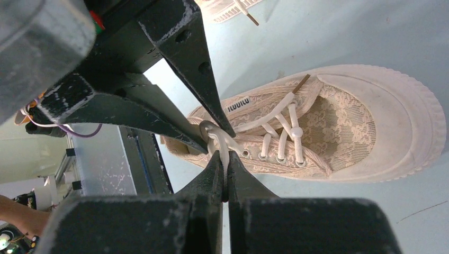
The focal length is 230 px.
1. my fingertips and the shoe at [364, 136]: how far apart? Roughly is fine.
10 cm.
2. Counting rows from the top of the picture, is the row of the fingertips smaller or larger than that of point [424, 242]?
Smaller.
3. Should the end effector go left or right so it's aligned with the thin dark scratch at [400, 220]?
Right.
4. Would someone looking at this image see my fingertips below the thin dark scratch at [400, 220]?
No.
